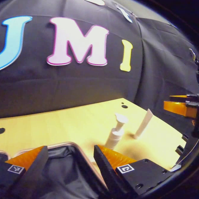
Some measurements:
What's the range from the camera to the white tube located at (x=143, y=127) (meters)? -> 0.408
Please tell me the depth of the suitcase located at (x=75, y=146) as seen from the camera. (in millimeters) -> 293
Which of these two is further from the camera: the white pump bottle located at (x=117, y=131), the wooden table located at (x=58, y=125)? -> wooden table
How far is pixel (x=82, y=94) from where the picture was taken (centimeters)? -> 59.7
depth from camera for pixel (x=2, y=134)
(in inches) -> 10.6
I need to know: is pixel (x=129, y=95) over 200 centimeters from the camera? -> no
